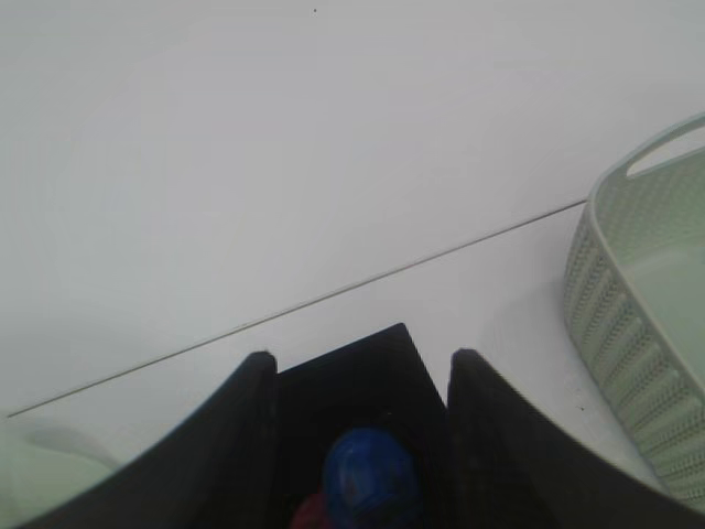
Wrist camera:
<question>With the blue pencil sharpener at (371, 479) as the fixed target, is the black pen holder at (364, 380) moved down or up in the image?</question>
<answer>Down</answer>
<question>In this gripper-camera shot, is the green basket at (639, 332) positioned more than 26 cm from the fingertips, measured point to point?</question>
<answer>No</answer>
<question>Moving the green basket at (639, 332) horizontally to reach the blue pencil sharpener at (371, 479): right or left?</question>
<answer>Left</answer>
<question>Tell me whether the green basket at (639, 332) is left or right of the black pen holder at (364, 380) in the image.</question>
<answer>Right</answer>
